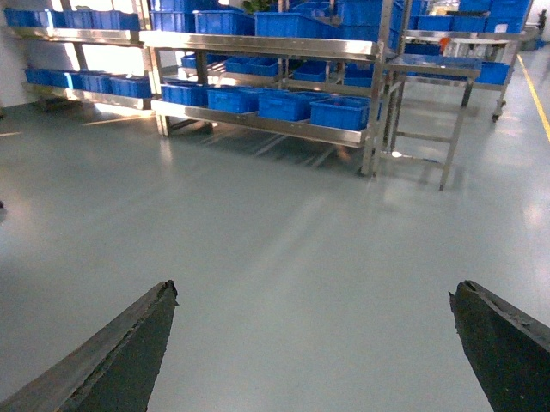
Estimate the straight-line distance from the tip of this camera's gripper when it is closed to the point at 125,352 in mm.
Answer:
51

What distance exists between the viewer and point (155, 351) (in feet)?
0.289

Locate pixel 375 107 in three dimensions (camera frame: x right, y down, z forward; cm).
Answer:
(62.3, -70.5, 228.5)

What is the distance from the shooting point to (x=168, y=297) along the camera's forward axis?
9.4 centimetres

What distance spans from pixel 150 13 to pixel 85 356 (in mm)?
3221

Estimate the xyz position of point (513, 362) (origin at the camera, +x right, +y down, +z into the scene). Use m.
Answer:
(0.052, 0.034, 0.078)

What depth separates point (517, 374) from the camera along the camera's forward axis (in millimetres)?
77

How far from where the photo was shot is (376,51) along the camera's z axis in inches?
82.15

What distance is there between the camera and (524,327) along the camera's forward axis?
0.261 ft

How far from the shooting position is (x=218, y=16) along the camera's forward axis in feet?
7.940

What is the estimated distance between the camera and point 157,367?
91 millimetres

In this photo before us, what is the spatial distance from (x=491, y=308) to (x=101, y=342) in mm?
91

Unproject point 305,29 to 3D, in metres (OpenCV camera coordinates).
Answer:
(0.163, -1.229, 2.289)

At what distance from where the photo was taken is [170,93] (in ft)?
9.513

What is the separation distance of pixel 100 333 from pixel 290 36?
2.490 metres

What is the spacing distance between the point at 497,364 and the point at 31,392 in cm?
9.9

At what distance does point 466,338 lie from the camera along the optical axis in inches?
3.69

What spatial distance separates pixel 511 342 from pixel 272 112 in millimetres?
2618

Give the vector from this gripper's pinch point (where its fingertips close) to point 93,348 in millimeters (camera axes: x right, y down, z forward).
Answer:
(-48, 5, -29)

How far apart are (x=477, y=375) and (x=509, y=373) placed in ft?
0.041
